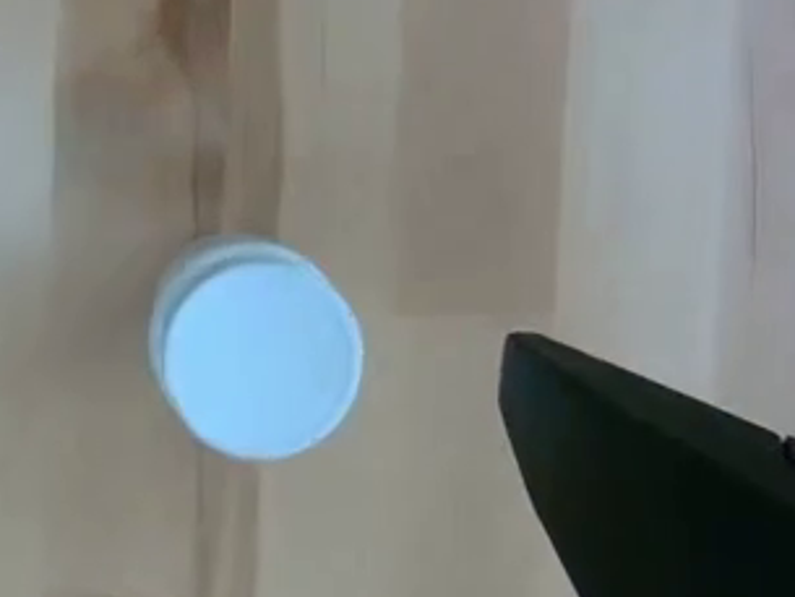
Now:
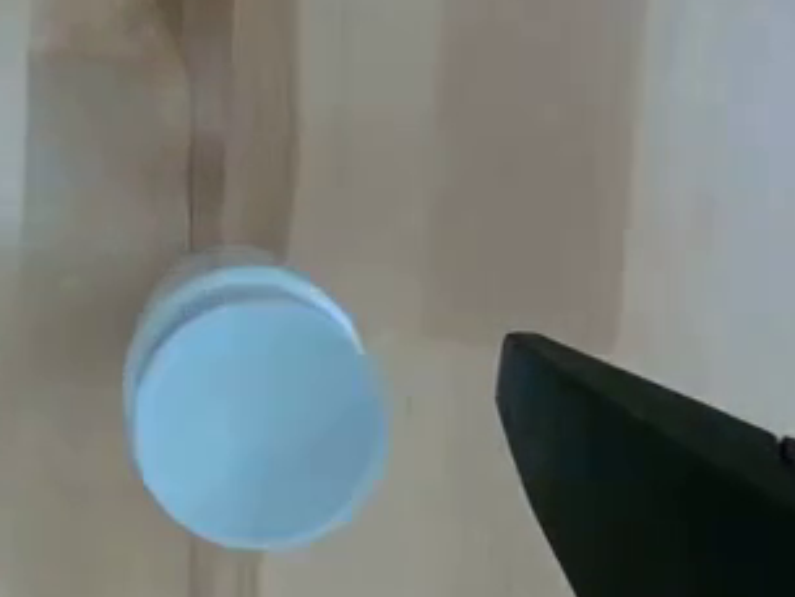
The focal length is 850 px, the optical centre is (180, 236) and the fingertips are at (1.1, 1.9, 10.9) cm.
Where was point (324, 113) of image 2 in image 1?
[307, 123]
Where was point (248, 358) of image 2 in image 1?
[256, 308]
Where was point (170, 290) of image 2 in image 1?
[182, 267]
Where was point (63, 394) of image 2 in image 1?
[88, 366]
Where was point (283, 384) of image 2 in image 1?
[283, 328]
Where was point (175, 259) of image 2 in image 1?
[183, 245]
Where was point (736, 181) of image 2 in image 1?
[648, 179]
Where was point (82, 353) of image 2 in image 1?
[103, 330]
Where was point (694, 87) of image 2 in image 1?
[611, 99]
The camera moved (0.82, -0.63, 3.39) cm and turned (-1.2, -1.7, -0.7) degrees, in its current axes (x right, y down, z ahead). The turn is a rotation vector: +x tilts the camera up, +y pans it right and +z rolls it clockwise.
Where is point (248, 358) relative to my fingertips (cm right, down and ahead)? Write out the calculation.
Match in image 1: (256, 308)
Lens distortion: small
With the camera's turn undone = (256, 308) rotated by (1.2, 1.7, 0.7) degrees = (281, 291)
Disparity in y = 291 - 358 = -67 px
Pixels from centre = 291 - 236 = 55 px
Depth = (focal length · move down - pixels from centre · move ahead) / disparity = (850 · (-0.63) - 55 · 3.39) / (-67) = (-535.5 - 186.45) / (-67) = -721.95 / (-67) = 10.8 cm
Right of the camera = (x - centre x) · depth / focal length = (248 - 180) · 10.8 / 850 = 0.9 cm
Down from the camera = (y - centre y) · depth / focal length = (358 - 236) · 10.8 / 850 = 1.6 cm
From the fingertips = (right, down, depth) - fingertips = (0.9, 1.6, 10.8) - (1.1, 1.9, 10.9) = (-0.2, -0.3, -0.1) cm
Would the fingertips close on that exact spot? yes
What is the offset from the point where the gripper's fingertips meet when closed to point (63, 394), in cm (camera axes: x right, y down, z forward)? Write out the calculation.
Match in image 1: (88, 366)
Lens distortion: small
With the camera's turn undone = (88, 366) rotated by (1.2, 1.7, 0.7) degrees = (112, 347)
Disparity in x = 112 - 63 = 49 px
Pixels from centre = 112 - 180 = -68 px
Depth = (focal length · move right - pixels from centre · move ahead) / disparity = (850 · 0.82 - (-68) · 3.39) / 49 = (697 - (-230.52)) / 49 = 927.52 / 49 = 18.9 cm
Right of the camera = (x - centre x) · depth / focal length = (63 - 180) · 18.9 / 850 = -2.6 cm
Down from the camera = (y - centre y) · depth / focal length = (394 - 236) · 18.9 / 850 = 3.5 cm
From the fingertips = (right, down, depth) - fingertips = (-2.6, 3.5, 18.9) - (1.1, 1.9, 10.9) = (-3.7, 1.6, 8.0) cm
Would the fingertips close on that exact spot? no
